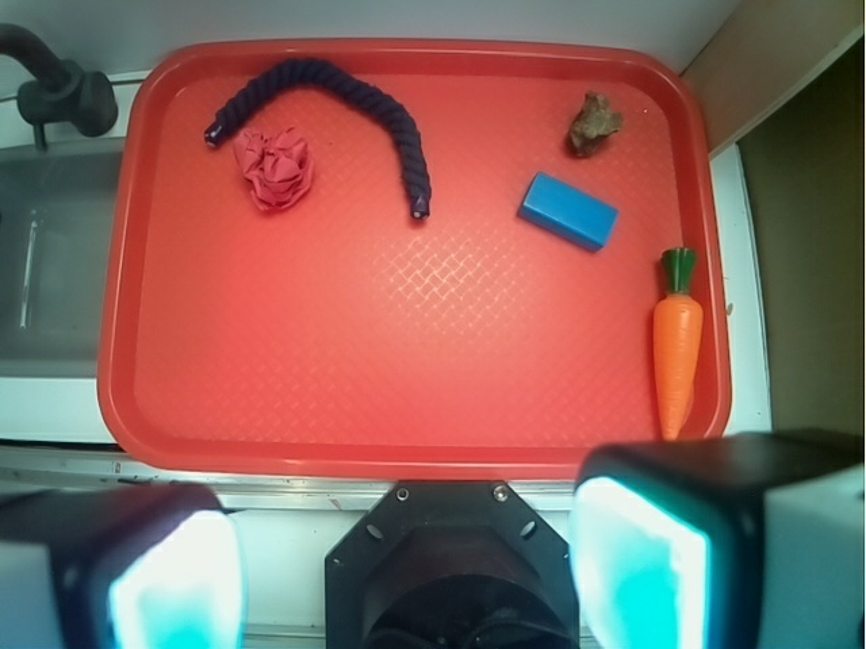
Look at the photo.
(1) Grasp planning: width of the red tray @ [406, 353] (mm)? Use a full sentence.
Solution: The real width of the red tray @ [406, 353] is roughly 416 millimetres.
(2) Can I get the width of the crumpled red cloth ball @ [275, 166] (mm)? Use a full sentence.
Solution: The crumpled red cloth ball @ [275, 166] is approximately 47 millimetres in width.
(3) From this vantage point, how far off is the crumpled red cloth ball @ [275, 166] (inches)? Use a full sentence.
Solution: From the viewpoint of this photo, the crumpled red cloth ball @ [275, 166] is 11.5 inches away.
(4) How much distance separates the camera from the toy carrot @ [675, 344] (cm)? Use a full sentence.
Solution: The estimated depth of the toy carrot @ [675, 344] from the camera is 28.4 centimetres.
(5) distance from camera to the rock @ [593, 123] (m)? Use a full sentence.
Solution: Seen from the camera, the rock @ [593, 123] lies at a depth of 0.293 metres.
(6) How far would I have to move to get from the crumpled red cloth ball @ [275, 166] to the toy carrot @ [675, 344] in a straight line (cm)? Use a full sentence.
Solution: Measured in 3D, the distance from the crumpled red cloth ball @ [275, 166] to the toy carrot @ [675, 344] is 28.7 centimetres.
